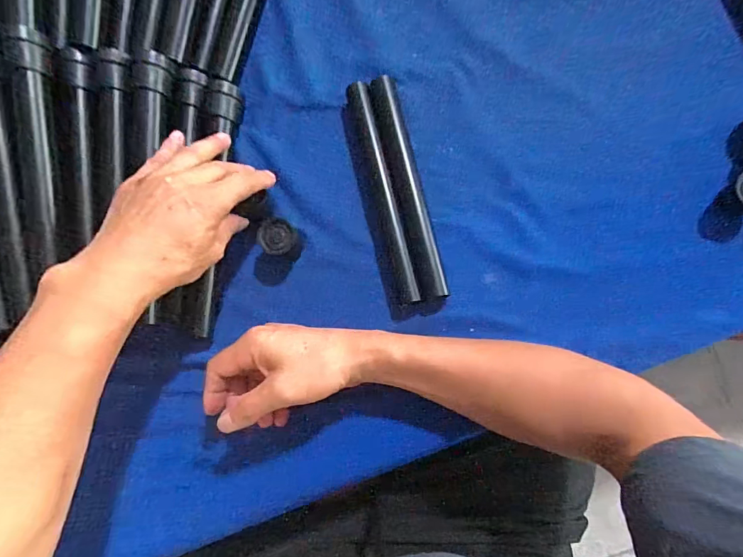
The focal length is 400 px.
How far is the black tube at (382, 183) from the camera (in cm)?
39.0
